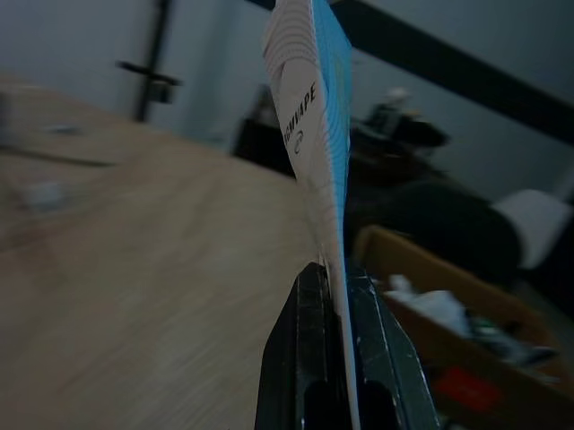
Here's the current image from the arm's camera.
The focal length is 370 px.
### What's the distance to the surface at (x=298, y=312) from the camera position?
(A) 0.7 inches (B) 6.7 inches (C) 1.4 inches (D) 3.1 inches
D

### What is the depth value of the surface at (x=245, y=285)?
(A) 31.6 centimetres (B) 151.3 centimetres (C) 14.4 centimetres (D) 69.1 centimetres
A

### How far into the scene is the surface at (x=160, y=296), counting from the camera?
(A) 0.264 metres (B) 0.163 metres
A

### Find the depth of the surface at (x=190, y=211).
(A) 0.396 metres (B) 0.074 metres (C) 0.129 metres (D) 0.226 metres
A

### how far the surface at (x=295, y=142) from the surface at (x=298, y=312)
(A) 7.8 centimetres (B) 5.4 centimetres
B

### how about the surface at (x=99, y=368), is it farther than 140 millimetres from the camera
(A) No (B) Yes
B

